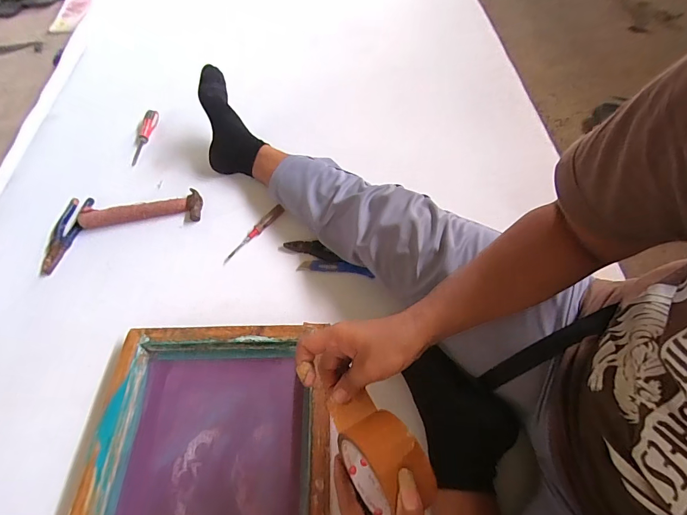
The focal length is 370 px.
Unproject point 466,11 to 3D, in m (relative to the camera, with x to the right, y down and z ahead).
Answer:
(0.388, -0.776, 1.154)

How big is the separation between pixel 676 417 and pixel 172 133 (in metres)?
1.055

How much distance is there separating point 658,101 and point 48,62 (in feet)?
5.014

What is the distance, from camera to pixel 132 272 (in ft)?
2.410

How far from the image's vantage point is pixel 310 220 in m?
0.732

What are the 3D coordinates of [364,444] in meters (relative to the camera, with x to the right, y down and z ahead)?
(0.021, 0.181, 0.354)

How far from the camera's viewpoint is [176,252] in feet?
2.483

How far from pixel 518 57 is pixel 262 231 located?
87.3 centimetres

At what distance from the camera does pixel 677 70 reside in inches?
10.11

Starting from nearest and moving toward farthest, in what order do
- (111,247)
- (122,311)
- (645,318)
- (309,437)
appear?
(645,318)
(309,437)
(122,311)
(111,247)

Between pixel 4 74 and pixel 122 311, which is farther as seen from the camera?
pixel 4 74

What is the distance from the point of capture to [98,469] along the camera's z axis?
1.731 feet

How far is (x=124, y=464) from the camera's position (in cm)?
56.0

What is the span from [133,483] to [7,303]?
0.450m

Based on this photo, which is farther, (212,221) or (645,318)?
(212,221)

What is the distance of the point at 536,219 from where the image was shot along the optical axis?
0.425 meters

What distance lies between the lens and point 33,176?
0.861m

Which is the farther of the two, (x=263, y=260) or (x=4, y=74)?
(x=4, y=74)

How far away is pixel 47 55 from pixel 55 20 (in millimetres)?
213

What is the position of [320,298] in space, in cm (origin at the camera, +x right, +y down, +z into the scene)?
(-4.2, 7.6, 68.1)

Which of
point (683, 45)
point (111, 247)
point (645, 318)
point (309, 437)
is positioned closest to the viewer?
point (645, 318)

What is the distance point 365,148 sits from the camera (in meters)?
1.379

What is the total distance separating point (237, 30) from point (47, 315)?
99.0cm
